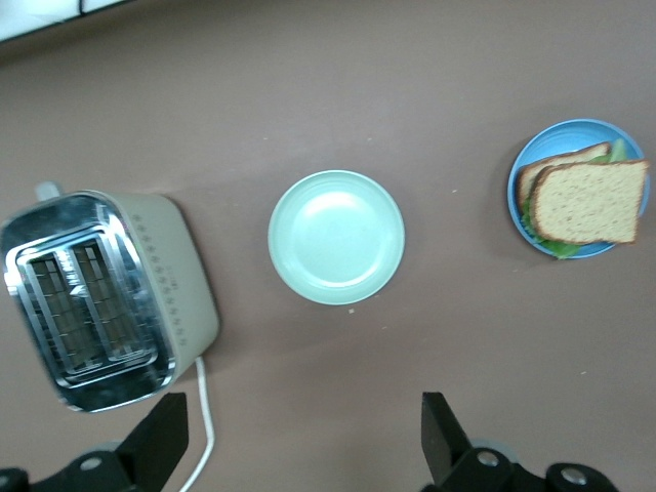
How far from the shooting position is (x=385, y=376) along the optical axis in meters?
0.631

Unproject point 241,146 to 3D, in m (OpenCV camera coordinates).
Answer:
(-0.135, -0.157, 0.597)

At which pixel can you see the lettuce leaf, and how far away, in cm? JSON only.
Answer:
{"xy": [559, 246], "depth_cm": 57.3}

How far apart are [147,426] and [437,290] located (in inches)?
21.21

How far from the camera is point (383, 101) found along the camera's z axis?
584mm

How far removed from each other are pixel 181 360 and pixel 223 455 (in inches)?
10.82

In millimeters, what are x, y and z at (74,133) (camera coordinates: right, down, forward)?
(-393, -178, 602)

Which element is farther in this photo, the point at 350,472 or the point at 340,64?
the point at 350,472

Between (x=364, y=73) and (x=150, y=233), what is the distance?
373mm

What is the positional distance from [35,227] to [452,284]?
547 mm

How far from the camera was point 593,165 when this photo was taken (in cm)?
52.3

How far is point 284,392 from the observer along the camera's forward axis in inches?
25.17

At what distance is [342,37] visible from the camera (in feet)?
1.889

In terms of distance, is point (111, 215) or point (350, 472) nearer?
point (111, 215)

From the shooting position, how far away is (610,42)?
567 mm

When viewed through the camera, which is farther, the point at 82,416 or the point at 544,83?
the point at 82,416

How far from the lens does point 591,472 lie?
0.096 m

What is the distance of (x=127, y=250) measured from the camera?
0.436 m
